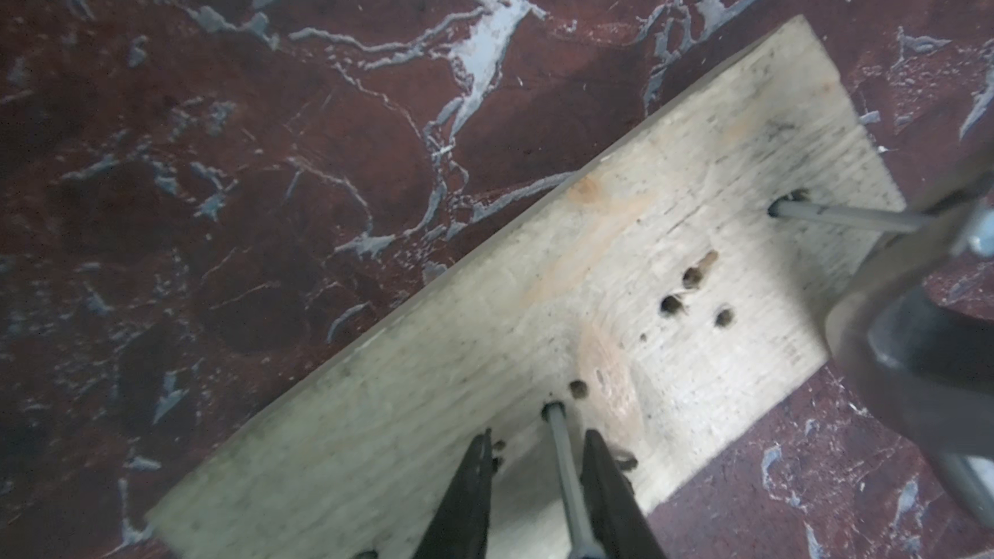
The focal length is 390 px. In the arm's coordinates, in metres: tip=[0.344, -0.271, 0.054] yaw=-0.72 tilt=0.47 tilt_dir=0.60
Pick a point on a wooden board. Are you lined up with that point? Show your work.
Wooden board: at (325, 481)
Where the gripper would land: (535, 439)
Offset right in the image ≈ -0.051 m
Offset up in the image ≈ -0.006 m
Image right, in the arm's axes = (cos(yaw), sin(yaw)) = (cos(-0.72), sin(-0.72)) = (0.752, -0.659)
Image up, in the arm's axes = (-sin(yaw), cos(yaw)) = (0.659, 0.752)
Move = offset right × image right + offset up × image up = -0.051 × (0.752, -0.659) + (-0.006) × (0.659, 0.752) = (-0.042, 0.029) m
New position = tip + move = (0.344, -0.271) + (-0.042, 0.029) = (0.302, -0.242) m
Length of the move = √((-0.042)² + 0.029²) = 0.051 m
Lined up (within 0.02 m)? 0.051 ≥ 0.02, so no
